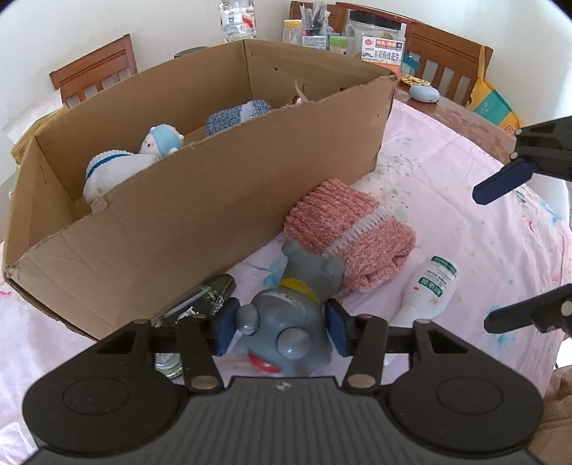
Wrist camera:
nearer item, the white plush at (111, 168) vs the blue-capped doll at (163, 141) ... The white plush
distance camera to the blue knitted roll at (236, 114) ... 10.3 in
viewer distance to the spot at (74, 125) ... 7.8 in
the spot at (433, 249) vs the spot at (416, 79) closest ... The spot at (433, 249)
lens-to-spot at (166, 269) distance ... 5.5 in
